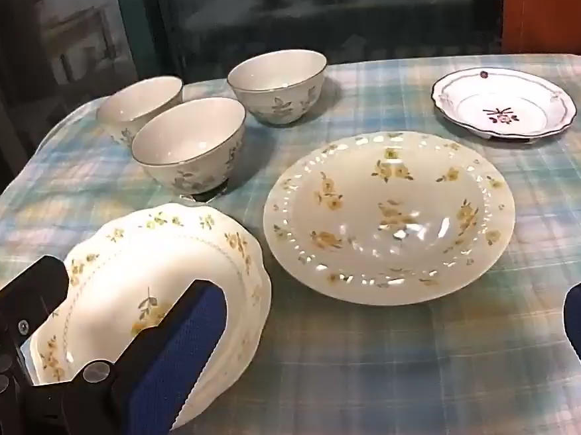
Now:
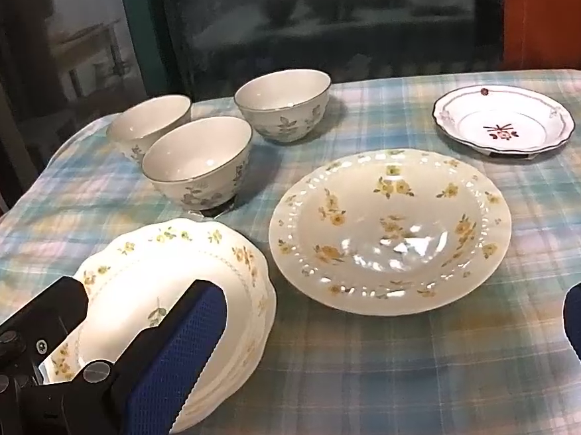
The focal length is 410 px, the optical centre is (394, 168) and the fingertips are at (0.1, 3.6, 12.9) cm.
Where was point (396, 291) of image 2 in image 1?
[396, 279]
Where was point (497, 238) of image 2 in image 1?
[501, 224]
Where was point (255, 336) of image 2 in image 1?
[249, 327]
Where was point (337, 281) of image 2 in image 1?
[335, 268]
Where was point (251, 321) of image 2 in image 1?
[246, 312]
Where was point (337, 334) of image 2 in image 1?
[335, 325]
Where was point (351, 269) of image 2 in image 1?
[350, 256]
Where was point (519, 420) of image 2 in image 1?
[524, 414]
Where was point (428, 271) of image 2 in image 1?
[430, 258]
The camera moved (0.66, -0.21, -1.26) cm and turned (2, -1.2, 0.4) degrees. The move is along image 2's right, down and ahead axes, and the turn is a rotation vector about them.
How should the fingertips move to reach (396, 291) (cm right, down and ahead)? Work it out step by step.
Same point in image 1: (396, 279)
Lens distortion: small
With the camera's turn undone = (396, 279) rotated by (-2, 1.2, -0.4) degrees = (405, 295)
Parallax in x = 405 - 396 = 9 px, too small to triangulate
Depth: about 27.5 cm
Right of the camera: about 0.1 cm
Down from the camera: about 8.6 cm
Offset = (right, down, depth) - fingertips = (0.1, 8.6, 27.5) - (0.1, 3.6, 12.9) = (0.0, 5.0, 14.6) cm
Would closing now pinch that exact spot? no
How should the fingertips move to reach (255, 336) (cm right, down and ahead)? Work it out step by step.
Same point in image 1: (249, 327)
Lens distortion: too large to triangulate
Depth: about 25.1 cm
Right of the camera: about -9.5 cm
Down from the camera: about 11.5 cm
Offset = (right, down, depth) - fingertips = (-9.5, 11.5, 25.1) - (0.1, 3.6, 12.9) = (-9.6, 7.9, 12.2) cm
Would closing now pinch that exact spot? no
